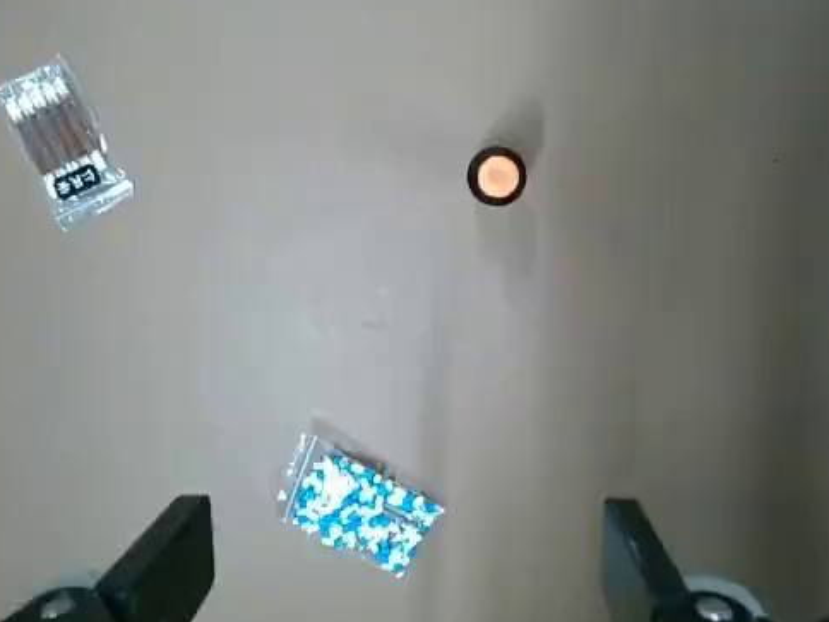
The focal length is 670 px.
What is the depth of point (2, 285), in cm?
59.5
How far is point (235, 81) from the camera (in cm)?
55.8
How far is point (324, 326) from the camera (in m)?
0.591
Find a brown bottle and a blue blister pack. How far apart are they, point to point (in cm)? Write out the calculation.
Brown bottle: at (495, 177), depth: about 47.4 cm
Blue blister pack: at (360, 502), depth: about 61.3 cm
Gap across the image: about 29.9 cm
Depth gap = 61.3 - 47.4 = 13.9 cm
Total distance = sqrt(gap across the image^2 + depth gap^2) = sqrt(29.9^2 + 13.9^2) = 33.0 cm
